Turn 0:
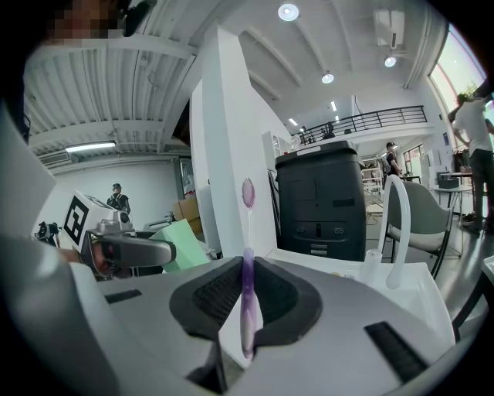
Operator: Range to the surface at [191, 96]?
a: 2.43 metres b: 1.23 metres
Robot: b
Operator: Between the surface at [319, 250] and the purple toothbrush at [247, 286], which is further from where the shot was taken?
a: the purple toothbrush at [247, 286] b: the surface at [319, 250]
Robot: b
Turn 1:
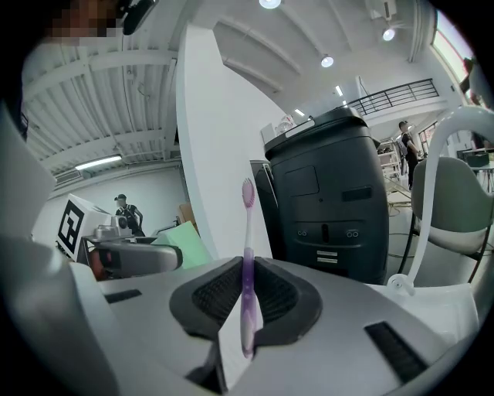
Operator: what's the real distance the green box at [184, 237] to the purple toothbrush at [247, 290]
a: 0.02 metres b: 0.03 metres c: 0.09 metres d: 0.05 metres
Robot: c
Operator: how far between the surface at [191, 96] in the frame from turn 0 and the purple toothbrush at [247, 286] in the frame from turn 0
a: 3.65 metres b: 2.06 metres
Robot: b
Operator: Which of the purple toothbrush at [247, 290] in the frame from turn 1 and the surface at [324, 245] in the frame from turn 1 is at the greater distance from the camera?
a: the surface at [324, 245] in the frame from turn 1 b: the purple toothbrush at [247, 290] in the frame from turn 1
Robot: a
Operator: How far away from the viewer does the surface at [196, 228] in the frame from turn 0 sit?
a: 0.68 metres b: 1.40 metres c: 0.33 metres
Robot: b
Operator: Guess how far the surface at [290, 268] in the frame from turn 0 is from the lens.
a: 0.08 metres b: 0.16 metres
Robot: a
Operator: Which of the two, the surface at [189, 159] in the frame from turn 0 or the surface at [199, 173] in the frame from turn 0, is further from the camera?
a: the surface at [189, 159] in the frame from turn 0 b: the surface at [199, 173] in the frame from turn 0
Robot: a
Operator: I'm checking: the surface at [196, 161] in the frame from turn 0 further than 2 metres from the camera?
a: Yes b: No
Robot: b
